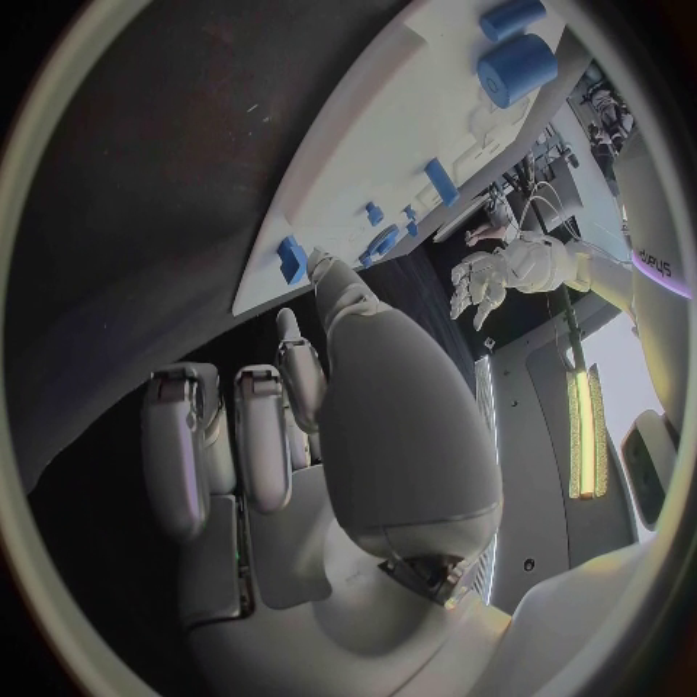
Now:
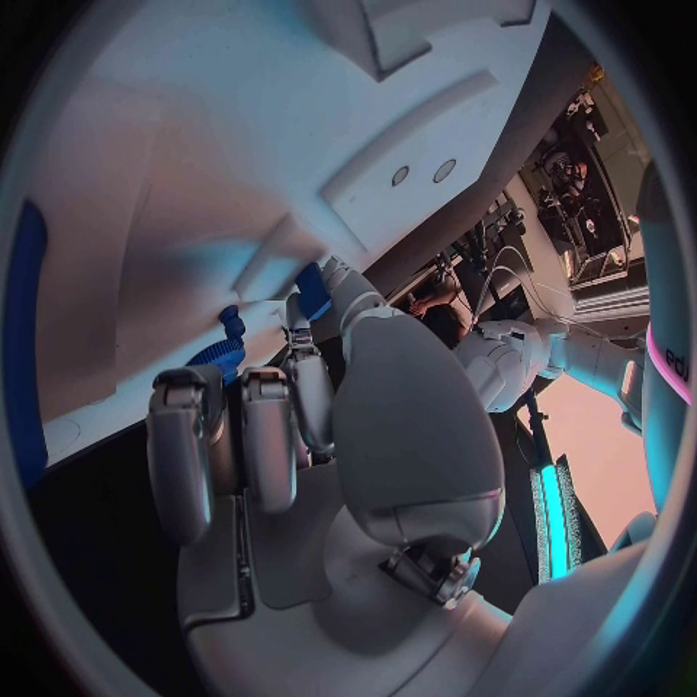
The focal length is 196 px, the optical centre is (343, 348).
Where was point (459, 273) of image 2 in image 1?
[511, 202]
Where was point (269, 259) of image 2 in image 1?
[425, 195]
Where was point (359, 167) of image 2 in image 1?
[457, 164]
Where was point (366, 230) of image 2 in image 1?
[453, 182]
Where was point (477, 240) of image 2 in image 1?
[524, 172]
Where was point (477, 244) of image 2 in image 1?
[524, 176]
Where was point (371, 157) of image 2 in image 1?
[461, 161]
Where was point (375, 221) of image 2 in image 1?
[457, 178]
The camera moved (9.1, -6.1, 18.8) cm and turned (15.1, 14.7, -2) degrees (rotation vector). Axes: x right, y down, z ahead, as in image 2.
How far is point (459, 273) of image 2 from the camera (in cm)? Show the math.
In image 1: (511, 202)
Lens distortion: too large to triangulate
Depth by eye ≈ 122.0 cm
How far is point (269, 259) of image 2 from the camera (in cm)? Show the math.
In image 1: (425, 195)
Lens distortion: too large to triangulate
Depth by eye ≈ 9.5 cm
